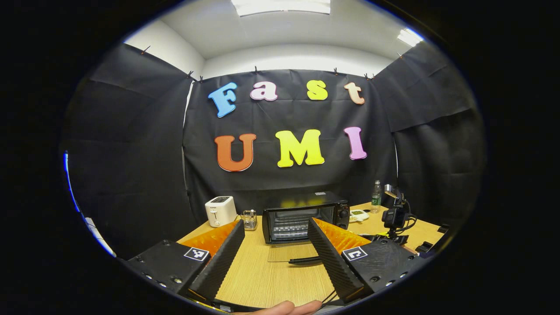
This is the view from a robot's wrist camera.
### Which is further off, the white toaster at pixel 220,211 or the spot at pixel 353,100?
the spot at pixel 353,100

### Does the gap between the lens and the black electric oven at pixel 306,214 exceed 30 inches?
no

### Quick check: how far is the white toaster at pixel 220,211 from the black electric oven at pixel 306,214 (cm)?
41.1 centimetres

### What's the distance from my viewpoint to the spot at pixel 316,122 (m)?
0.944 metres

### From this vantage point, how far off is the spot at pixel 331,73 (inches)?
37.2 inches

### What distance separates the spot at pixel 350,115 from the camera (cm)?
93.6 centimetres

